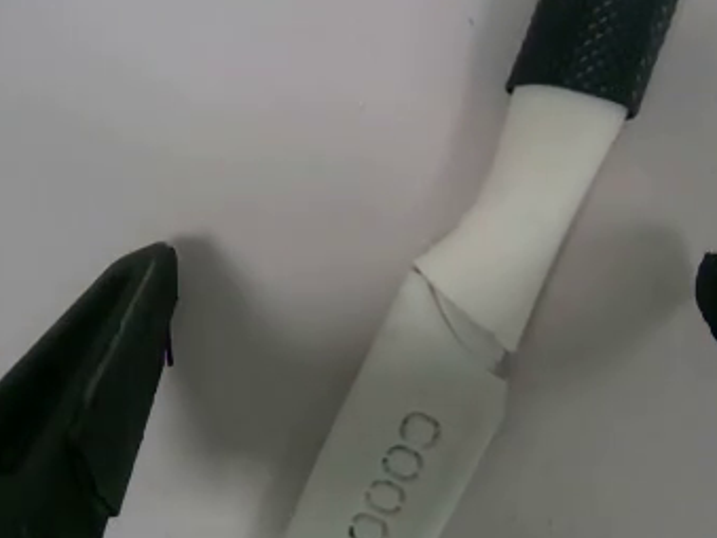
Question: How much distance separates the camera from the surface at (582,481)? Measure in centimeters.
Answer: Approximately 13.6 cm.

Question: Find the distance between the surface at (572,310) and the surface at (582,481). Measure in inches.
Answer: I get 1.4 in.

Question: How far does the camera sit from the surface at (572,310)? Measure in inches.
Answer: Roughly 5.4 in.

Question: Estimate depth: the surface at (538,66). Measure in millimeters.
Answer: I'd say 126 mm.

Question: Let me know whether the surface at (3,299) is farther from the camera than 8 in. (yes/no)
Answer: no

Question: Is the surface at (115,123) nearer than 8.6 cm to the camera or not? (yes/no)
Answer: no

